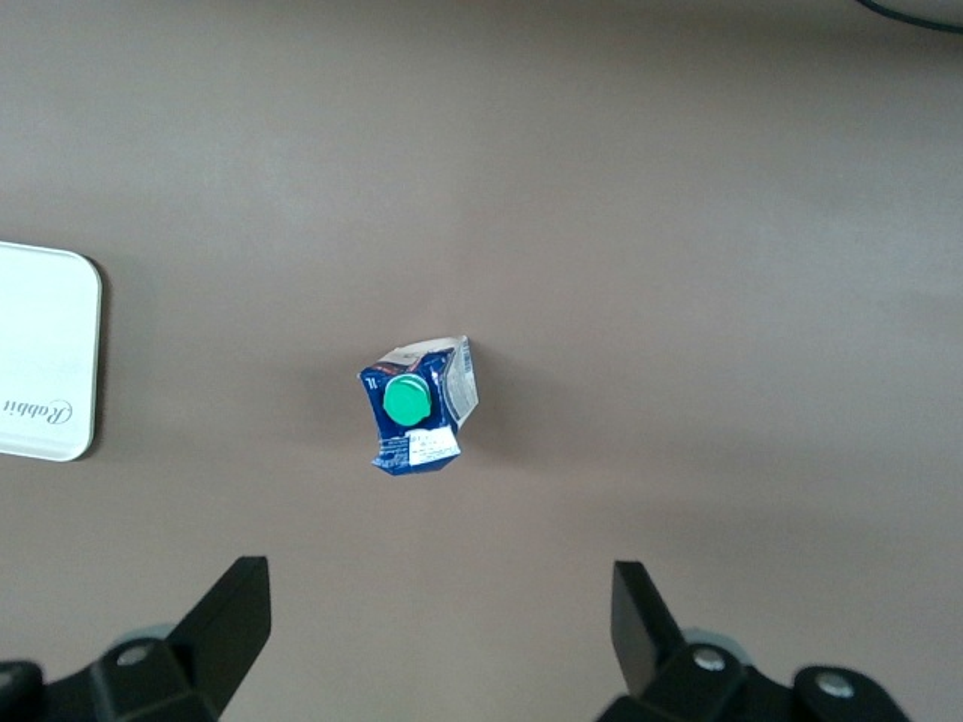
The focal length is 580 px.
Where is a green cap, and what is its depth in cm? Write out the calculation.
Location: (407, 402)
Edges: (407, 373), (407, 424)
Size in the image = 424 - 373 = 51 px
Physical size: about 3.6 cm
Depth = focal length * physical size / size in the image = 580 * 3.6 / 51 = 40.9 cm
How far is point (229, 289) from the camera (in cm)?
58.5
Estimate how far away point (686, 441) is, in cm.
58.3
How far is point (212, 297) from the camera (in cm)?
58.7
